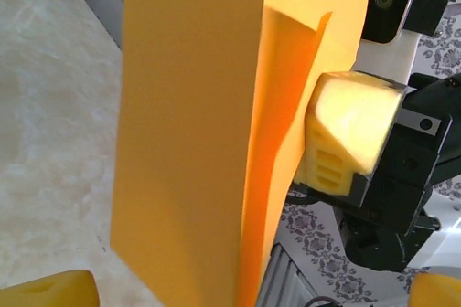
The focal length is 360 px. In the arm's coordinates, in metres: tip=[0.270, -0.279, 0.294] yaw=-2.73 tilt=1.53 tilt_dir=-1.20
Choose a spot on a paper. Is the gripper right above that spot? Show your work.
Paper: at (187, 233)
Spot straight below the gripper: (245, 295)
Gap right in the image ~ -0.016 m
Gap up in the image ~ 0.016 m
Image right, in the arm's axes = (cos(yaw), sin(yaw)) = (cos(-2.73), sin(-2.73)) = (-0.916, -0.400)
Image up, in the arm's axes = (-sin(yaw), cos(yaw)) = (0.400, -0.916)
Move = gap right * image right + gap up * image up = -0.016 * (-0.916, -0.400) + 0.016 * (0.400, -0.916) = (0.021, -0.008) m
Goal = tip + move = (0.270, -0.279) + (0.021, -0.008) = (0.291, -0.287) m
Distance to move = sqrt(0.021**2 + (-0.008)**2) = 0.022 m
Lined up (within 0.02 m)? 0.022 >= 0.02, so no
